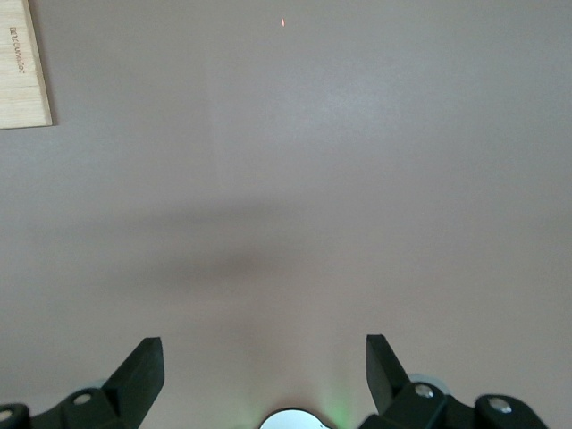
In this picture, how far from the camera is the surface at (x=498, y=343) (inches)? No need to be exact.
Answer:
Around 27 in.
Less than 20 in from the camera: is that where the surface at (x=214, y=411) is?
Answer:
no
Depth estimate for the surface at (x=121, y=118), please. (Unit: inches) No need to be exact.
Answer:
Its depth is about 24 in.
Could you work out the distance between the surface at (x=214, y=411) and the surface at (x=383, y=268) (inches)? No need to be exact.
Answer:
That's roughly 18 in.
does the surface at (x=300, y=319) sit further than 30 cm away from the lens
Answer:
yes
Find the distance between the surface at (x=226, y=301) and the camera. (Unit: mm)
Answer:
Estimated at 666 mm.
